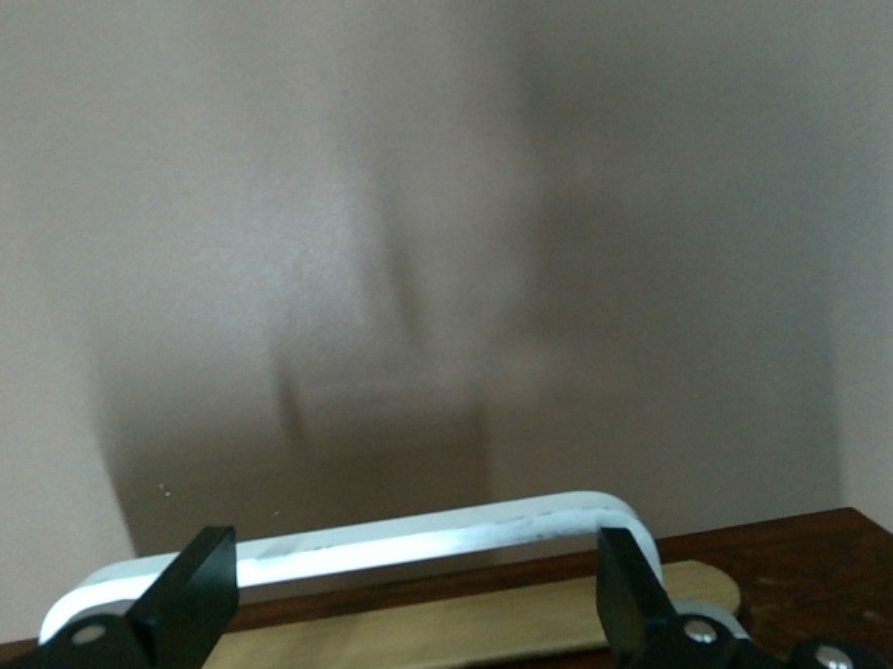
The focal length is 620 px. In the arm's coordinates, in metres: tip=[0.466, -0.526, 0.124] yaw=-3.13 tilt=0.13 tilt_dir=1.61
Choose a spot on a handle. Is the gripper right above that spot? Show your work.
Handle: at (422, 539)
Going straight down, the gripper lands at: (418, 543)
Error right in the image ≈ 0.001 m
Error up in the image ≈ 0.002 m
Image right, in the arm's axes = (cos(yaw), sin(yaw)) = (cos(-3.13), sin(-3.13)) = (-1.000, -0.012)
Image up, in the arm's axes = (-sin(yaw), cos(yaw)) = (0.012, -1.000)
Move = error right × image right + error up × image up = 0.001 × (-1.000, -0.012) + 0.002 × (0.012, -1.000) = (-0.001, -0.002) m
Goal = tip + move = (0.466, -0.526) + (-0.001, -0.002) = (0.465, -0.528) m
Length of the move = √((-0.001)² + (-0.002)²) = 0.002 m
Lined up (within 0.02 m)? 0.002 < 0.02, so yes
